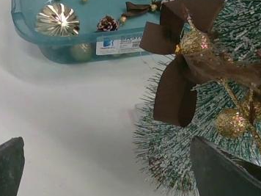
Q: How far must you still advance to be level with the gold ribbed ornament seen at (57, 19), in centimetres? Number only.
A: 33.0
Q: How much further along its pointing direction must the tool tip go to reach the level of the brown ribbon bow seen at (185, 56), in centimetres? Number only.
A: 2.9
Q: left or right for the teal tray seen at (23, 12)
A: left
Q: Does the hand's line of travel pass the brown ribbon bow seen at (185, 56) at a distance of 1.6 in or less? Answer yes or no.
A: No.
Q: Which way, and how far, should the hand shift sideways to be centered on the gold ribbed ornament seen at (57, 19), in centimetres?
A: left: 8.3
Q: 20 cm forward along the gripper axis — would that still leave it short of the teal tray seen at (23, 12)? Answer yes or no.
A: Yes.
